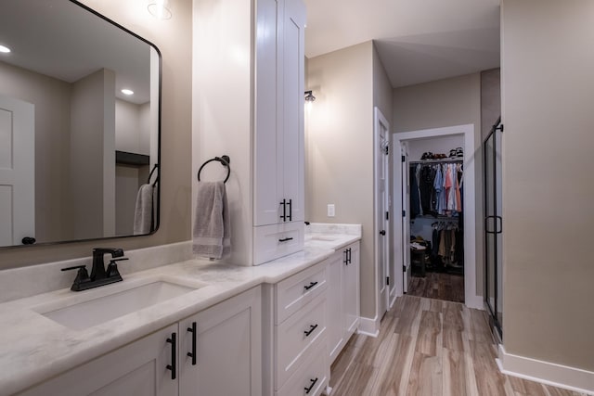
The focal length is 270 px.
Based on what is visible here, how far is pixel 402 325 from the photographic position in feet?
8.98

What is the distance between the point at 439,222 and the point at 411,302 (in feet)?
7.28

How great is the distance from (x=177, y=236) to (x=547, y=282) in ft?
8.01

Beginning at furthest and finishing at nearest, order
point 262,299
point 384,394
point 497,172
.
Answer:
point 497,172
point 384,394
point 262,299

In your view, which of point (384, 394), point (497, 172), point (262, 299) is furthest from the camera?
point (497, 172)

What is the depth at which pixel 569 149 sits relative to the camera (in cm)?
183

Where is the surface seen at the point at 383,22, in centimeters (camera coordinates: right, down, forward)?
(75, -151, 231)

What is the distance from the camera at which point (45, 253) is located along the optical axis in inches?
38.8

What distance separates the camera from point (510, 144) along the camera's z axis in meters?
1.98

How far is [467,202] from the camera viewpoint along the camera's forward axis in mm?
3191

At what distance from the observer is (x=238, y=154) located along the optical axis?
4.60 ft

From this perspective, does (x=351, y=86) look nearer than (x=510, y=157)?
No

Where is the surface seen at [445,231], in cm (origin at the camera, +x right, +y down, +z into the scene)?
(259, 59, 472)

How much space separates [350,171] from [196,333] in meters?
2.08

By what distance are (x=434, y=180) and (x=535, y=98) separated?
2834 mm

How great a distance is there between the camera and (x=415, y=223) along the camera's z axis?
5.21 meters

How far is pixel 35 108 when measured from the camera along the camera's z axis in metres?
0.98

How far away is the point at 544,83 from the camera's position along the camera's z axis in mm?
1890

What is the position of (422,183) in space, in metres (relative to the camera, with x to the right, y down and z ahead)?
(2.22, -0.26, 4.77)

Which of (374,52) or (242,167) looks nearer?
(242,167)

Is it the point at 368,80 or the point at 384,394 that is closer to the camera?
the point at 384,394

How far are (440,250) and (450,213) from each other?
0.67 m

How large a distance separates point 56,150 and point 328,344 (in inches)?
68.1
